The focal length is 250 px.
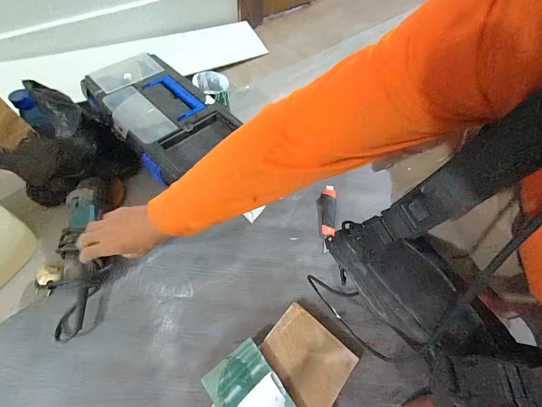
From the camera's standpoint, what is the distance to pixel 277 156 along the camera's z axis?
292 mm

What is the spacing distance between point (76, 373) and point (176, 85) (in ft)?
1.94

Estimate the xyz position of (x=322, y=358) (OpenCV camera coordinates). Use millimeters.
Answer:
(94, 282, 450)

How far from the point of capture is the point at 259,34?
0.98 metres

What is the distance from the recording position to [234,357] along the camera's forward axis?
42.7 cm

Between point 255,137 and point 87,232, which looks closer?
point 255,137

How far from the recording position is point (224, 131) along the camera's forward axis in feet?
1.72

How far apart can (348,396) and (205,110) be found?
61.8 centimetres

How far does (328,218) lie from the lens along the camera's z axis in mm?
614

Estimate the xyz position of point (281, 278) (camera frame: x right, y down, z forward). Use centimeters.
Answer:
(2.4, 16.5, 54.6)

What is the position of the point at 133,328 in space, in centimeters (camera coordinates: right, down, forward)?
(-25.7, 23.5, 46.4)

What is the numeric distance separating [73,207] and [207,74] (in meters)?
0.48

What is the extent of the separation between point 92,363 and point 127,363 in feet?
0.19

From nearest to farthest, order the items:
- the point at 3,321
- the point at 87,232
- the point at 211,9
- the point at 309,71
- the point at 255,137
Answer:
the point at 255,137
the point at 87,232
the point at 3,321
the point at 309,71
the point at 211,9

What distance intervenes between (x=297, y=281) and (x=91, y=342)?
40.3 centimetres

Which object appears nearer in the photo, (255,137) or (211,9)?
(255,137)

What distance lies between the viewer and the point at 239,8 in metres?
1.07

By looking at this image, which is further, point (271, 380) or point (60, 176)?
point (60, 176)

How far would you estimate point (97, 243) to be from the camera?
403 mm

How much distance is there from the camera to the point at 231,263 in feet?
1.80

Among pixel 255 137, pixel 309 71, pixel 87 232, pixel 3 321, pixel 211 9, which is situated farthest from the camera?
pixel 211 9

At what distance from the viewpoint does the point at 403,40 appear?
19.3 centimetres

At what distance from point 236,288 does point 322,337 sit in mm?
193
